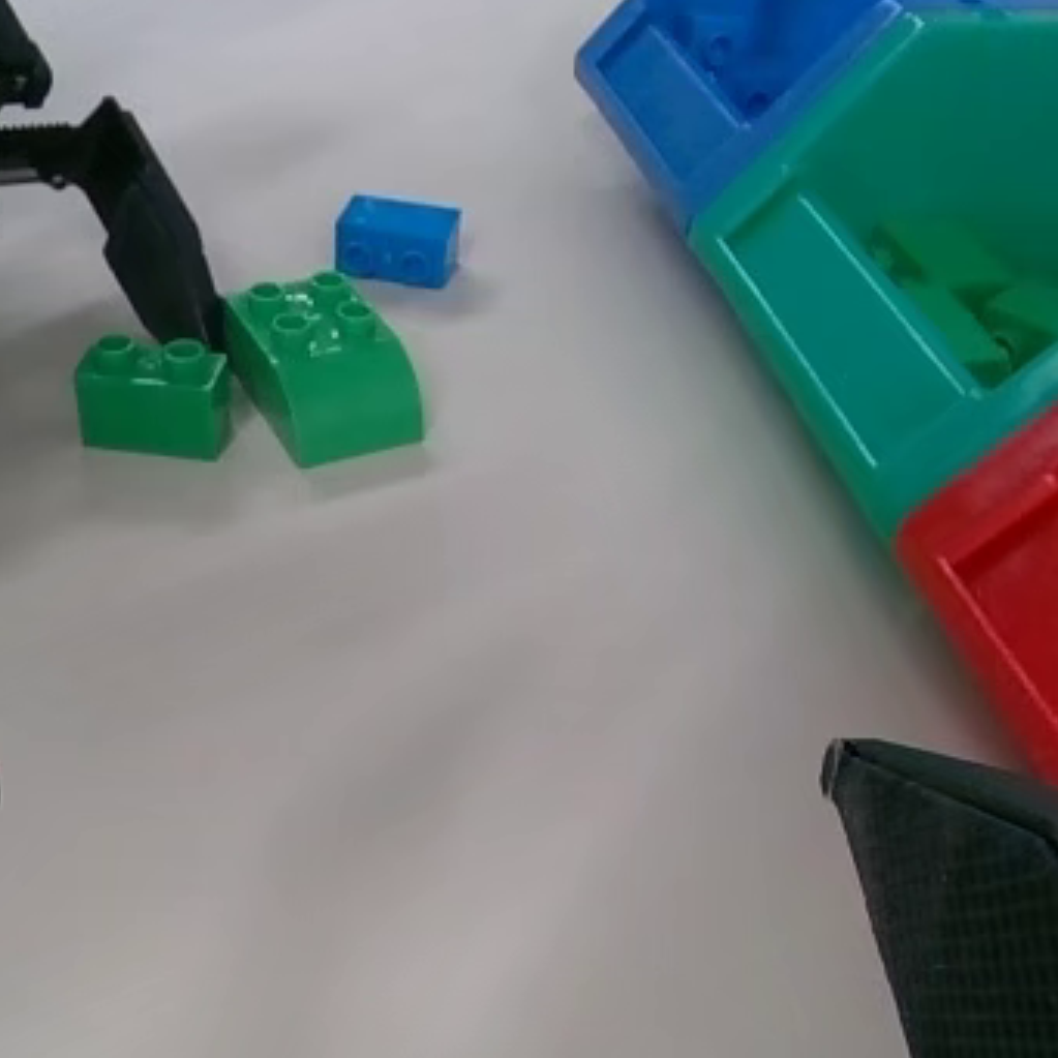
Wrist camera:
- camera range to the small green block at column 150, row 398: 10.5 in
- width across the small green block at column 150, row 398: 0.9 in
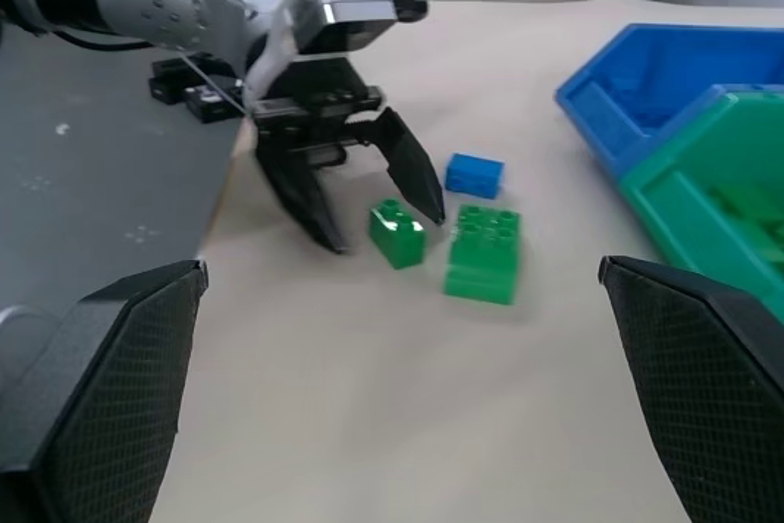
- camera range to the small blue block at column 470, row 175: 12.8 in
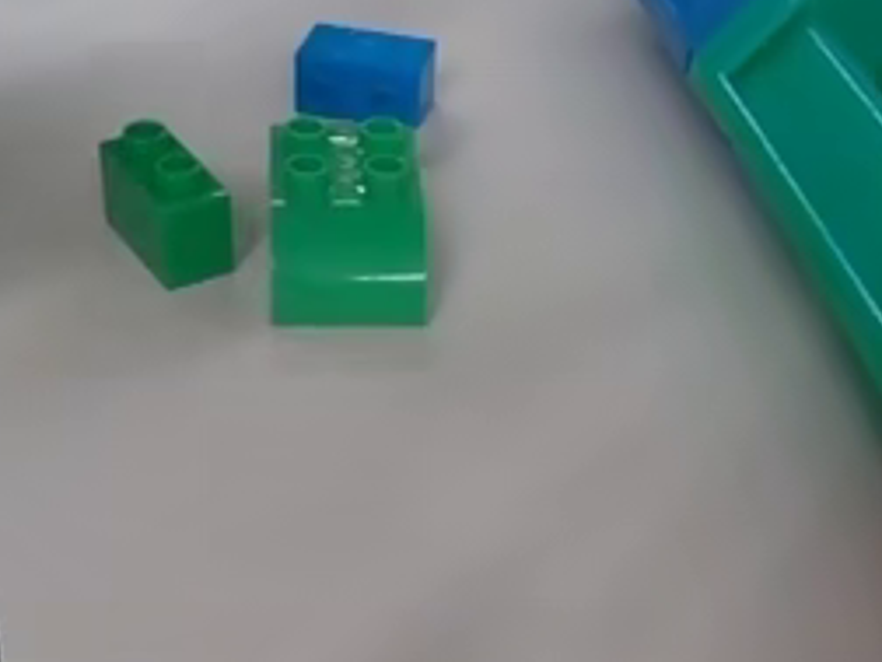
- camera range to the small blue block at column 351, row 75: 12.8 in
